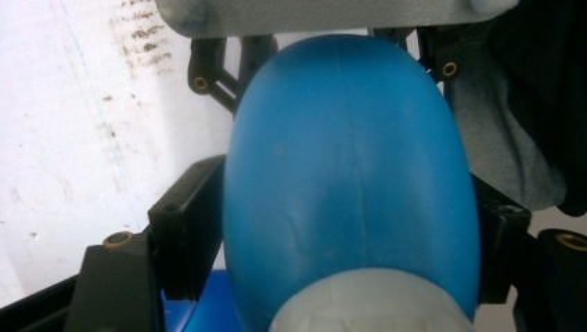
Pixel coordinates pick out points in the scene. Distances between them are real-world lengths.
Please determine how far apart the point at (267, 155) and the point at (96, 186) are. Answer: approx. 293mm
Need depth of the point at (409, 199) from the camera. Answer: approx. 58mm
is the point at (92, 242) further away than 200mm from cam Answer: yep
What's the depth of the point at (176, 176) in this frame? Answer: approx. 282mm
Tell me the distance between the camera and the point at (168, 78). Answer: approx. 254mm
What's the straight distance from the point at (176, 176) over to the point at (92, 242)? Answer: approx. 123mm
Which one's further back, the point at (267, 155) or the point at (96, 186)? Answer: the point at (96, 186)
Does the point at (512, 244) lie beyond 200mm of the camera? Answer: nope
